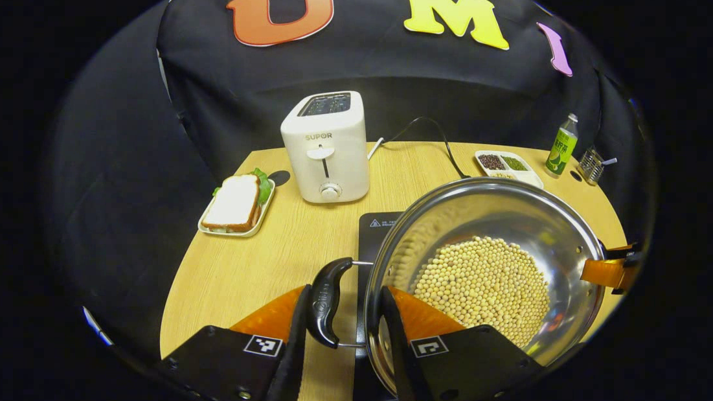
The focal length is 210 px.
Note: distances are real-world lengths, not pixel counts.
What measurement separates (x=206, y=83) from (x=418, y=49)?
1.840 ft

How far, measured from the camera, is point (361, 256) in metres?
0.22

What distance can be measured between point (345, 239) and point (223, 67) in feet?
1.86

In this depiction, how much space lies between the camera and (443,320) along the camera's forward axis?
86 millimetres

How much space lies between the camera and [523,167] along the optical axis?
0.37 metres

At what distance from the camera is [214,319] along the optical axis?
0.18 metres

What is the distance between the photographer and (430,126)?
0.51 metres

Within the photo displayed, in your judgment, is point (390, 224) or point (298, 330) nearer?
point (298, 330)

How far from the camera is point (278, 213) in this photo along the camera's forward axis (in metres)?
0.33

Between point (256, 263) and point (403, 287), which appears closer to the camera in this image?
point (403, 287)

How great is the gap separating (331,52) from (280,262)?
50.6 centimetres

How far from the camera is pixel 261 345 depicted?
2.36 inches

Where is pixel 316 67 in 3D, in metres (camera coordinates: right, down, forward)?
(-0.093, -0.359, 0.392)

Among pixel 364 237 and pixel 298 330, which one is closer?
pixel 298 330

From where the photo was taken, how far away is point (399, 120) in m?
0.50

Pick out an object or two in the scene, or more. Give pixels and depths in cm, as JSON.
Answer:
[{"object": "cooktop", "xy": [373, 230], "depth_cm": 24.3}]

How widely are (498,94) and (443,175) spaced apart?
15.07 inches

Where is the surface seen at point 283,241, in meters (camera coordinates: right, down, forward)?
(-0.108, 0.069, 0.286)
